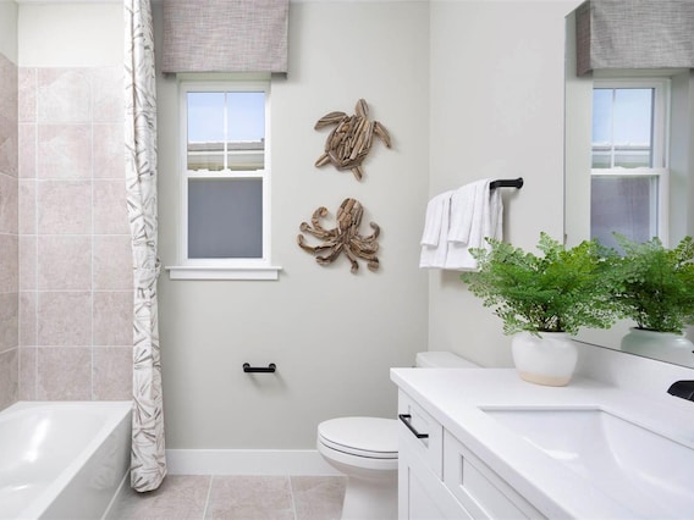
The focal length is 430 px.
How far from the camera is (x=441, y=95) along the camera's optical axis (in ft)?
7.58

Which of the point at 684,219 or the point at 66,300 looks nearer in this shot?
the point at 684,219

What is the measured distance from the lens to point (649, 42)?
1008 mm

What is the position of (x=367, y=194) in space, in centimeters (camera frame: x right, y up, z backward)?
(12, 37, -247)

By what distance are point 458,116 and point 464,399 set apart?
1522mm

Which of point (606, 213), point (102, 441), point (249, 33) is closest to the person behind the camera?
point (606, 213)

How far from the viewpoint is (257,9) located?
2.39 meters

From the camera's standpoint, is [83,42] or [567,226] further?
[83,42]

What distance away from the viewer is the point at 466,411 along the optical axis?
0.91 m

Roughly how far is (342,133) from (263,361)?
136 cm

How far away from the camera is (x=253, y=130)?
2.58 metres

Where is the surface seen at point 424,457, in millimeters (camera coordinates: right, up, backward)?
(191, -484, -1060)

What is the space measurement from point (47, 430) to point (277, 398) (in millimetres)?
1167

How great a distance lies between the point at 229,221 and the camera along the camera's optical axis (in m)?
2.57

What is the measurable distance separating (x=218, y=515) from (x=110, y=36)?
2.58 meters

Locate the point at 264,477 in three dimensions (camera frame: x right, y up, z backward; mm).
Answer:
(-453, -1203, -2408)

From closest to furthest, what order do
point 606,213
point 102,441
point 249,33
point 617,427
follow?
point 617,427
point 606,213
point 102,441
point 249,33

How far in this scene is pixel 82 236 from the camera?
2443 mm

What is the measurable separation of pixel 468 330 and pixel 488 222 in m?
0.56

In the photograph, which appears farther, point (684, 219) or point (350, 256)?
point (350, 256)

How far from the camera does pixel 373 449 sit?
5.68 ft

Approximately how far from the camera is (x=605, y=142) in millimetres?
1132

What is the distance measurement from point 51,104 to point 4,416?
165cm
